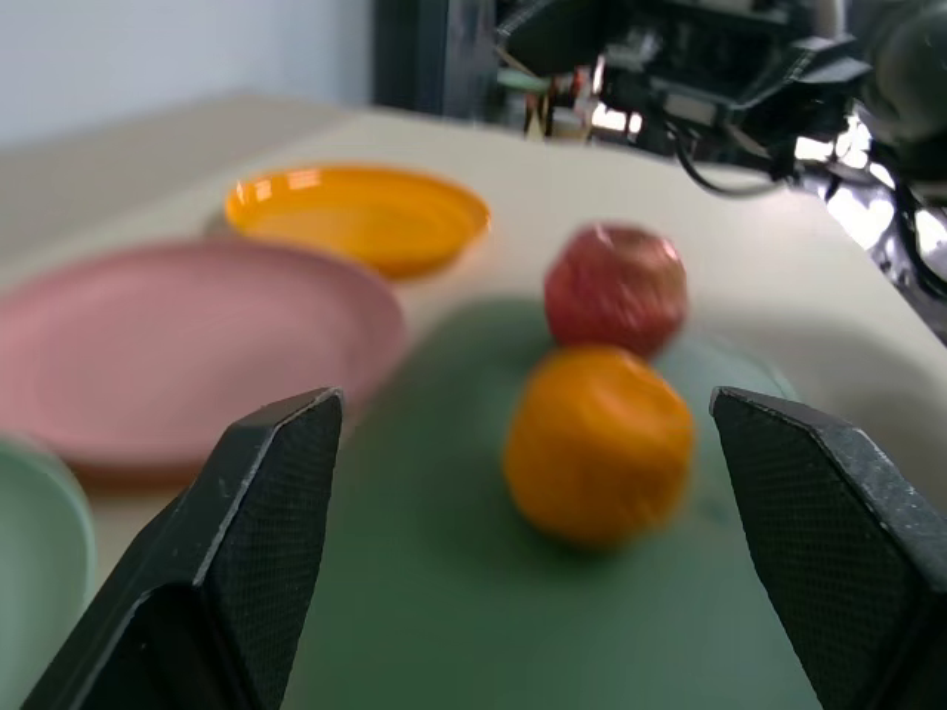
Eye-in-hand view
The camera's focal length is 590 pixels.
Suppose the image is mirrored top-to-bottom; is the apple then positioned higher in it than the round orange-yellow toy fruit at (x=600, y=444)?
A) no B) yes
A
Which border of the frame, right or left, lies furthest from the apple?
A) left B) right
A
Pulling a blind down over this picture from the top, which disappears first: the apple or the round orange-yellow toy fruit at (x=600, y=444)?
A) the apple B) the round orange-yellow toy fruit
A
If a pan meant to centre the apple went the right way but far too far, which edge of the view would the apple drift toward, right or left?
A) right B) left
B
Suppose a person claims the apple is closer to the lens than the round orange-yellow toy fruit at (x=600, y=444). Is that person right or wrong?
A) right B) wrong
B
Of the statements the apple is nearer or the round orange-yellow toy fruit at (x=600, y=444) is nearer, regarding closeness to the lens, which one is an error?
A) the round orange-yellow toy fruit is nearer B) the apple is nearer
B
